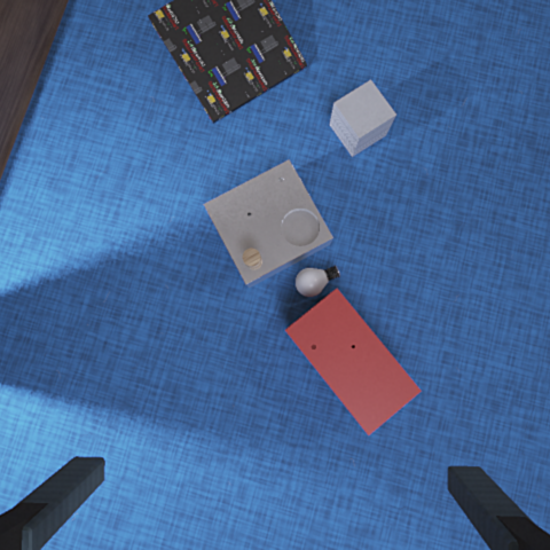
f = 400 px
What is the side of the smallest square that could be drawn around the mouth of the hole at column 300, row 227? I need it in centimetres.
5 cm
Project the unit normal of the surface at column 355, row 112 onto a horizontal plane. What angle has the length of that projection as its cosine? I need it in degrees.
90 deg
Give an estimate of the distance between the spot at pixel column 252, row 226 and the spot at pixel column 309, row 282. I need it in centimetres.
10 cm
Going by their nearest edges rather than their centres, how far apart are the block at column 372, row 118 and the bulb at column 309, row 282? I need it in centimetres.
15 cm
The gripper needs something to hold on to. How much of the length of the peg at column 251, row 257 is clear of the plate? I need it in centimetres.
3 cm
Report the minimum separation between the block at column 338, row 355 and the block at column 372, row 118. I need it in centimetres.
19 cm
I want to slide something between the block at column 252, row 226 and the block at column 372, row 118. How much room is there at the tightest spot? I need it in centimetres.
8 cm
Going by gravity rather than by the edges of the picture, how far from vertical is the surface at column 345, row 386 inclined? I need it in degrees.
90 deg
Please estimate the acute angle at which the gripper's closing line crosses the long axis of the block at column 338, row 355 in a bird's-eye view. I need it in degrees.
50 deg
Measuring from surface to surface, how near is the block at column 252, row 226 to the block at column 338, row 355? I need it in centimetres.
6 cm
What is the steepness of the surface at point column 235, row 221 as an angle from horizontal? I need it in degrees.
0 deg
